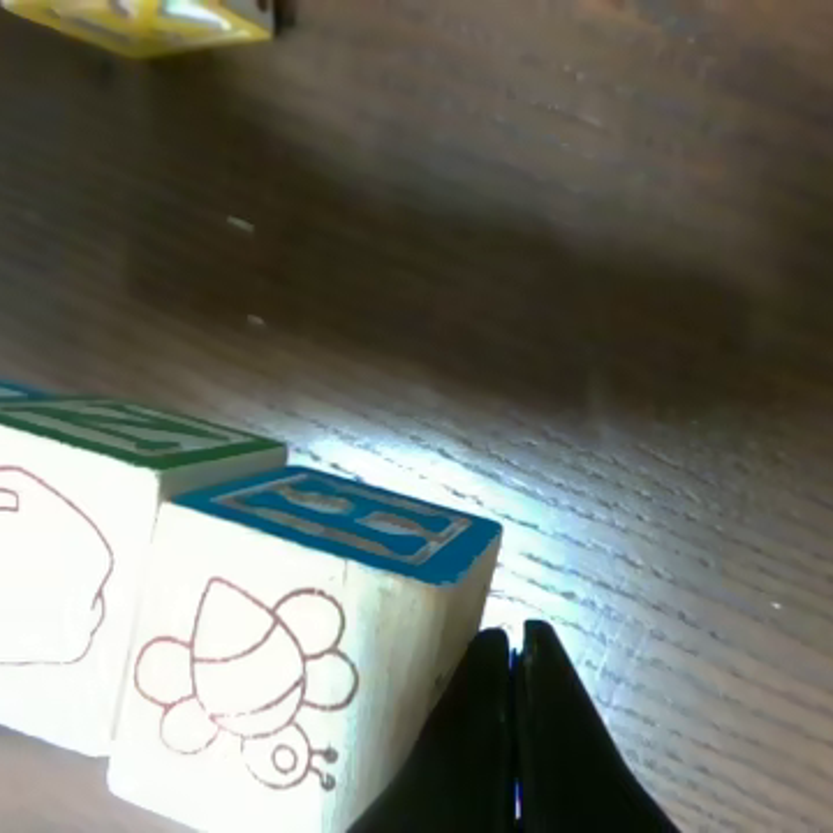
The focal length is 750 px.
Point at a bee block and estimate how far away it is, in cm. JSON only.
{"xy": [311, 605], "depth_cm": 7.3}
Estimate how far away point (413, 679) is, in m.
0.073
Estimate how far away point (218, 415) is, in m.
0.144
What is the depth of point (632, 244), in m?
0.121
